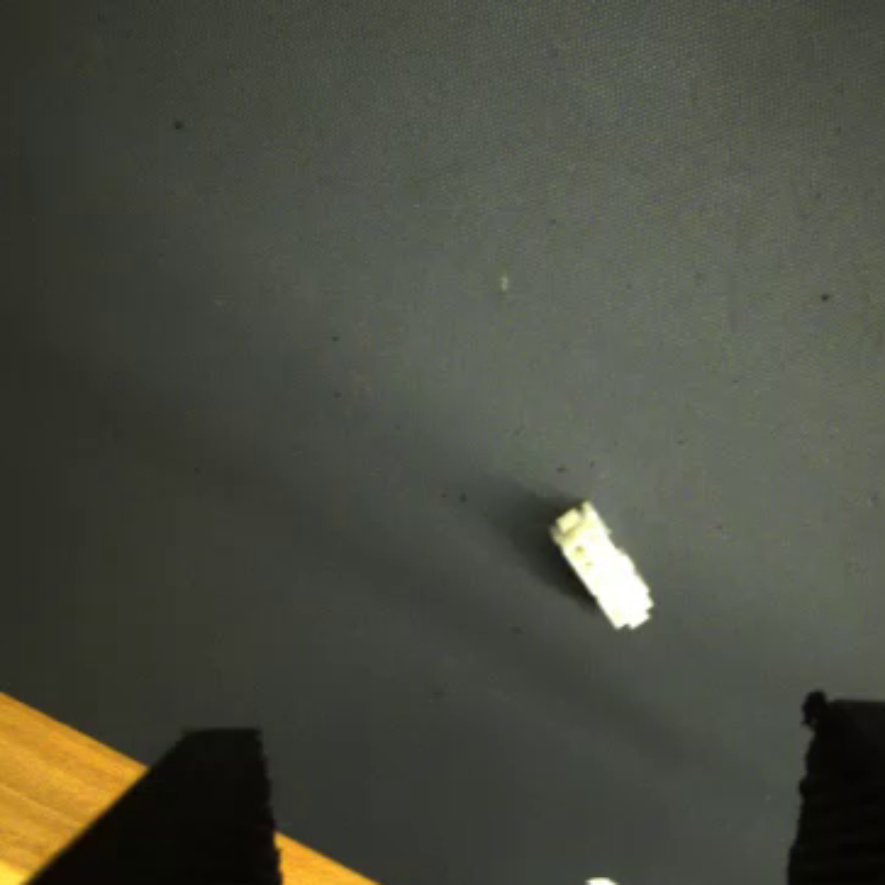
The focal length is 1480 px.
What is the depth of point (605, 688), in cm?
29.1
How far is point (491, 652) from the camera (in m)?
0.288
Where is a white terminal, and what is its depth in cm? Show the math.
Position in the image: (583, 537)
Endpoints: (565, 512), (643, 622)
Span in the image = sqrt((643 - 565)^2 + (622 - 512)^2) = 135 px
True span: about 2.5 cm
Distance = focal length * true span / span in the image = 1480 * 2.5 / 135 = 27.4 cm
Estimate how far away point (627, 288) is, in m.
0.271
